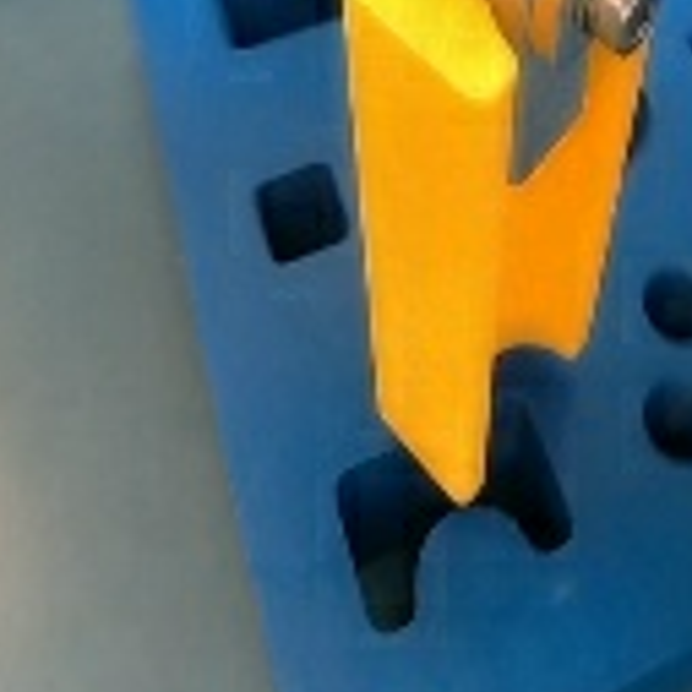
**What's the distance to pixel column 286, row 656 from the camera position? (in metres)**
0.192 m

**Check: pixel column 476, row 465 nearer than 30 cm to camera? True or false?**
true

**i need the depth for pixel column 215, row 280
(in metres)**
0.231 m

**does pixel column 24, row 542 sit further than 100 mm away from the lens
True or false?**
true

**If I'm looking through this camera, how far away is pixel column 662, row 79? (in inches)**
10.0 in

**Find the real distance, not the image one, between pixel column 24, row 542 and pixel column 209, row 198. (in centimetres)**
9.3 cm

